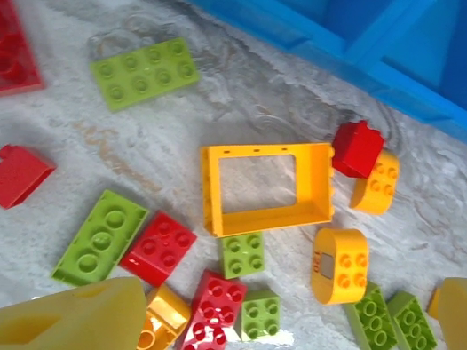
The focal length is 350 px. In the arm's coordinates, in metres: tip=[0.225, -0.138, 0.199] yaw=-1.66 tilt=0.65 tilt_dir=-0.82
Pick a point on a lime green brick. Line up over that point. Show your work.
Lime green brick: at (416, 340)
Spot straight below the gripper: (180, 220)
Error right in the image ≈ 0.221 m
Error up in the image ≈ -0.130 m
Image right, in the arm's axes = (cos(yaw), sin(yaw)) = (cos(-1.66), sin(-1.66)) = (-0.089, -0.996)
Image up, in the arm's axes = (-sin(yaw), cos(yaw)) = (0.996, -0.089)
Move = error right × image right + error up × image up = 0.221 × (-0.089, -0.996) + (-0.130) × (0.996, -0.089) = (-0.149, -0.209) m
New position = tip + move = (0.225, -0.138) + (-0.149, -0.209) = (0.076, -0.347) m
Distance to move = √((-0.149)² + (-0.209)²) = 0.257 m
Lined up before moving (within 0.02 m)? 0.257 ≥ 0.02, so no
